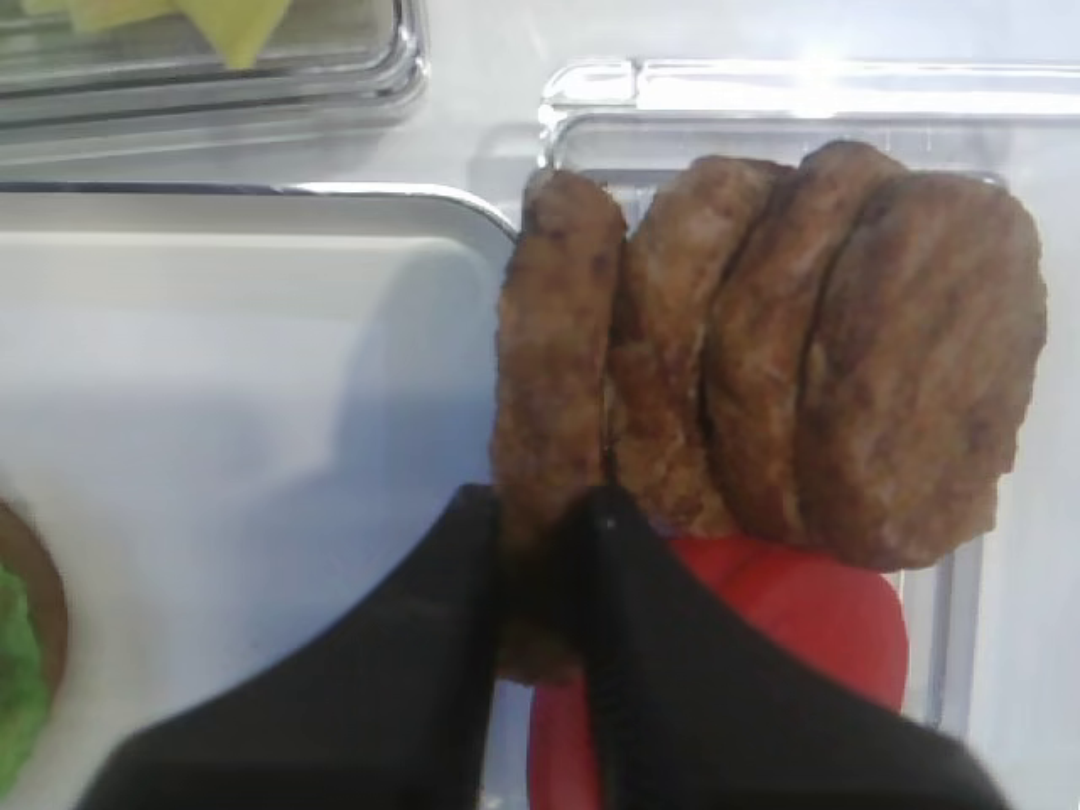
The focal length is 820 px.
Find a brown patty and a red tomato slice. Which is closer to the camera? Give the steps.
Brown patty: at (928, 341), depth ≈ 16.4 cm
Red tomato slice: at (834, 615), depth ≈ 19.9 cm
Compare the depths: 16.4 < 19.9
Closer to the camera: brown patty
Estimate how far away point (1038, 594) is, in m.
0.238
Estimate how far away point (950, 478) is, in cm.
18.4
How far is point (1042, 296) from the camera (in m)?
0.184
